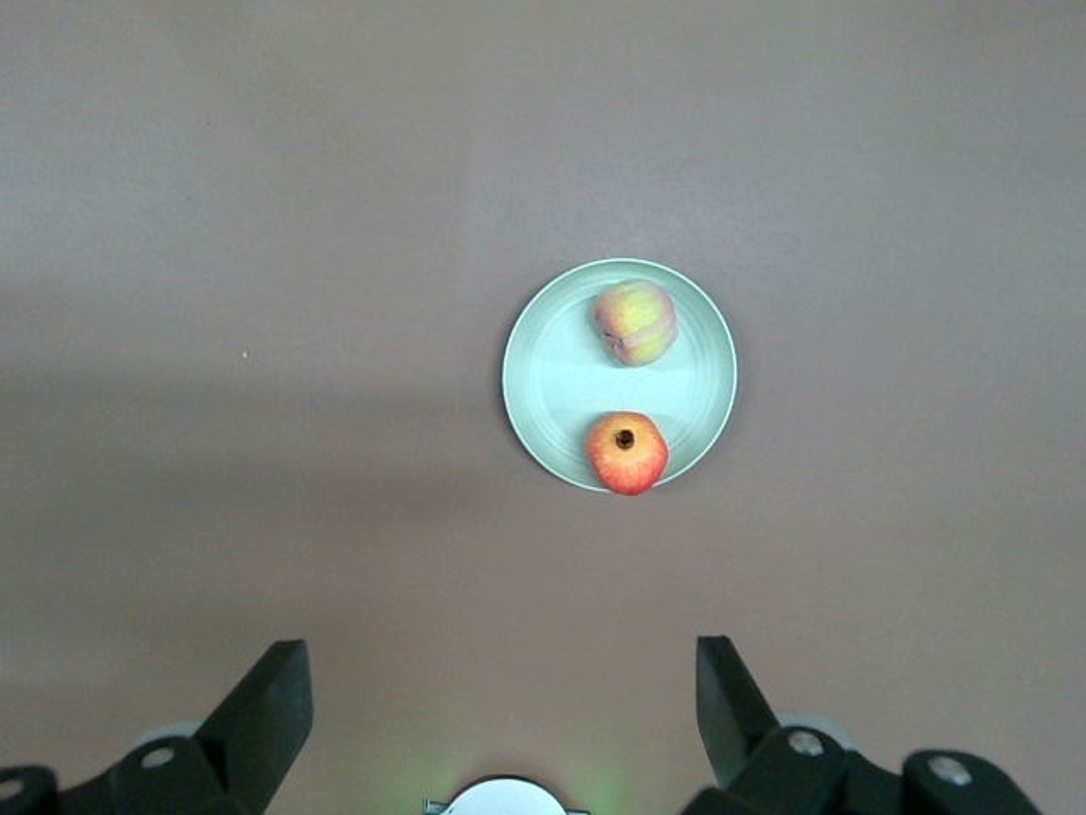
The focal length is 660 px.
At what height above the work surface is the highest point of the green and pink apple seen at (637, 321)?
It reaches 0.069 m.
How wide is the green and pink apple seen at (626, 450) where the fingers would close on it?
About 0.068 m.
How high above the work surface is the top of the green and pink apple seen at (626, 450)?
It reaches 0.075 m.
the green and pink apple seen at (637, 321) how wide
Roughly 0.066 m.
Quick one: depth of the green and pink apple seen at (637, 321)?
Roughly 0.575 m.
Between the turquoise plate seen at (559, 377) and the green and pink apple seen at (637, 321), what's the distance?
I'd say 0.108 m.
